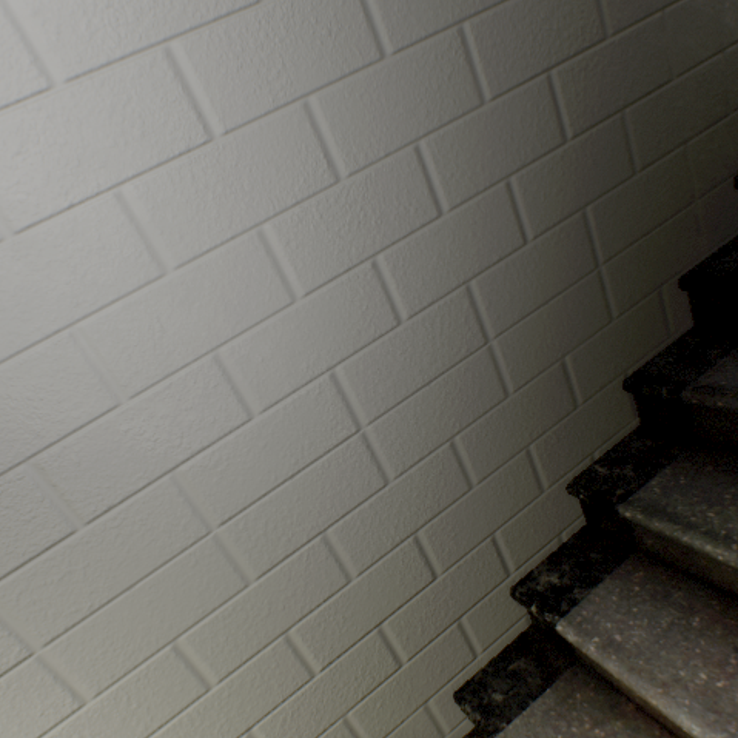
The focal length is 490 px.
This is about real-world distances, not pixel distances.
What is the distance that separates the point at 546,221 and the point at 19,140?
3.74 feet

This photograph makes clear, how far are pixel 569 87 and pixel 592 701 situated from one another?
1528mm

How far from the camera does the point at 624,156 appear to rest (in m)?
1.40

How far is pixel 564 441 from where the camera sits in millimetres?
1467

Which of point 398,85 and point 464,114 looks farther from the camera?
point 464,114

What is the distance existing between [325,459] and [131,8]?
35.9 inches

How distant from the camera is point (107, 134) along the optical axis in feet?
2.72

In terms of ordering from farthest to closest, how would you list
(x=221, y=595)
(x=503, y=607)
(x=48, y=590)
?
(x=503, y=607)
(x=221, y=595)
(x=48, y=590)

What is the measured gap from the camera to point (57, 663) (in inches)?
35.3

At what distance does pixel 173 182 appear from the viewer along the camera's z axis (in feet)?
2.91

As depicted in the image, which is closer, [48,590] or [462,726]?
[48,590]

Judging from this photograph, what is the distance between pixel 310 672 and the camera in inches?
46.4

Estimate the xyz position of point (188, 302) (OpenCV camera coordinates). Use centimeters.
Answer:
(-35, -13, 93)

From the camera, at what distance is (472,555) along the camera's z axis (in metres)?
1.37

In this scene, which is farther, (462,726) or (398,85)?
(462,726)

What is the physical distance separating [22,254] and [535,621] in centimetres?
161

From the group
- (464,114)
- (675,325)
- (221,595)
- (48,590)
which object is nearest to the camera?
(48,590)

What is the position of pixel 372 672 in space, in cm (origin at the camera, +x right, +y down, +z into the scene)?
(0, 81, 127)

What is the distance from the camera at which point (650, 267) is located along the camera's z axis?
152 centimetres

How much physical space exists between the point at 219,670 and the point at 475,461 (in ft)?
2.64

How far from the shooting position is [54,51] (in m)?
0.78

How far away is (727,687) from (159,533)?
1.21 metres

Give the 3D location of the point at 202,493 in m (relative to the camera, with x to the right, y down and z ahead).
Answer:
(-0.35, 0.26, 0.99)
